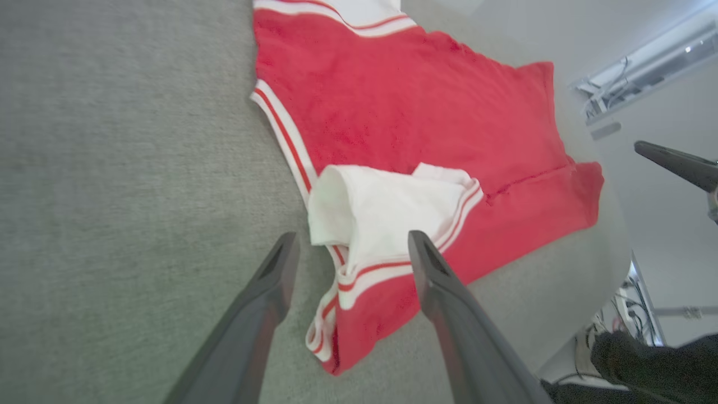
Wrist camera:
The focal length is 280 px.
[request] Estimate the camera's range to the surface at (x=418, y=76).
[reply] It's 26.2 cm away.
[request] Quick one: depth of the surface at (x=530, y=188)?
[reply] The surface at (x=530, y=188) sits about 29.4 cm away.
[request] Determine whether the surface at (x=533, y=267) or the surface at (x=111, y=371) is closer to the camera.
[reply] The surface at (x=111, y=371), it seems.
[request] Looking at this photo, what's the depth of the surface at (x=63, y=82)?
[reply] It's roughly 12.5 cm from the lens.
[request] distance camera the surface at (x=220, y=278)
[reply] 13.6 cm or so.
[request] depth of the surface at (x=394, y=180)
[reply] 16.3 cm.
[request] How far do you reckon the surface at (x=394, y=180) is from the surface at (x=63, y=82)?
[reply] About 17.6 cm, straight-line.
